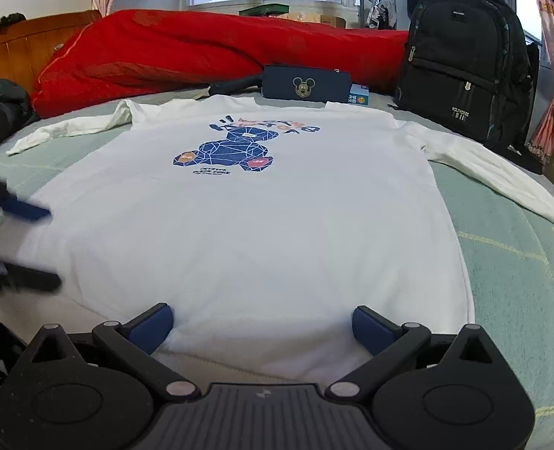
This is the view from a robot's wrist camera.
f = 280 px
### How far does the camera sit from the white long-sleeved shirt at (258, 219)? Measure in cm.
Roughly 19.2 centimeters.

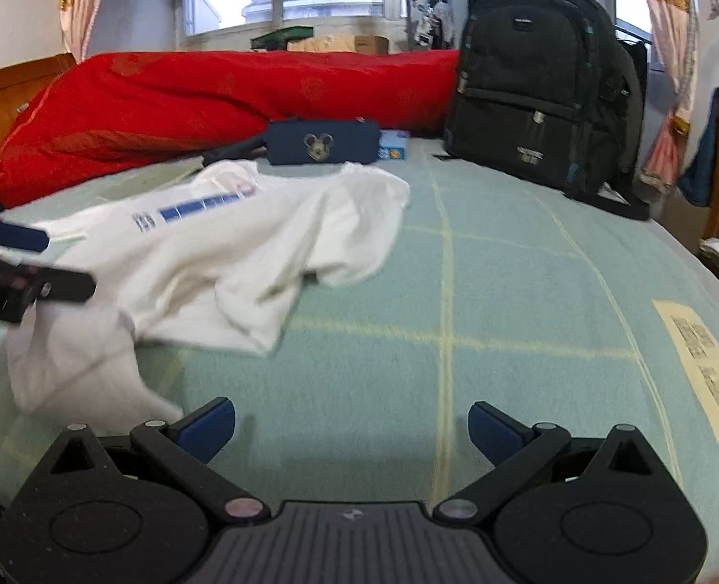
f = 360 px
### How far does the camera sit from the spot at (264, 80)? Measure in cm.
Roughly 66.8 centimeters.

